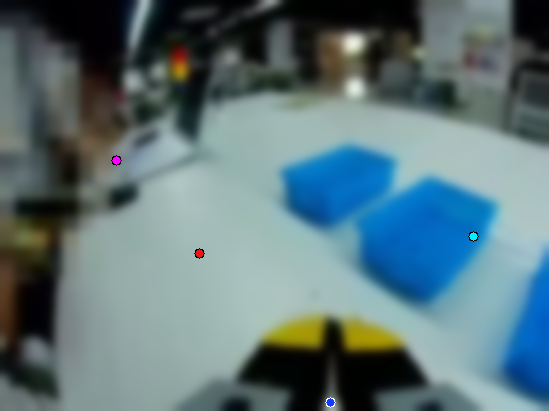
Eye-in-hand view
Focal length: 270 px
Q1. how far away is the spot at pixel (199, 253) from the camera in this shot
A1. 374 mm

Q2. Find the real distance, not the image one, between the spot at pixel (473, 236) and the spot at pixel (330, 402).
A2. 283 mm

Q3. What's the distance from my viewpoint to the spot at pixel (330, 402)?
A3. 175 mm

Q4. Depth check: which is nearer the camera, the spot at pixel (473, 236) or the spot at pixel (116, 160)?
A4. the spot at pixel (473, 236)

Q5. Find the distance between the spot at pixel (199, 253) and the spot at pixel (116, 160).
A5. 705 mm

